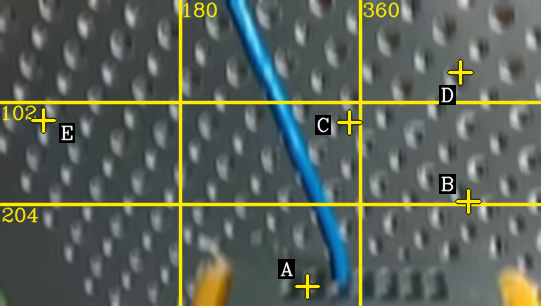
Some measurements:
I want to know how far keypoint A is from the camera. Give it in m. Approximately 0.120 metres.
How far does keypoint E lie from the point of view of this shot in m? It's 0.337 metres away.
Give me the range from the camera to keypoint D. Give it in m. Somewhere near 0.289 metres.
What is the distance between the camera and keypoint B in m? Approximately 0.314 metres.
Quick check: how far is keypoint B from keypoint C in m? 0.059 metres or so.
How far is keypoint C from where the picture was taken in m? Maybe 0.306 metres.
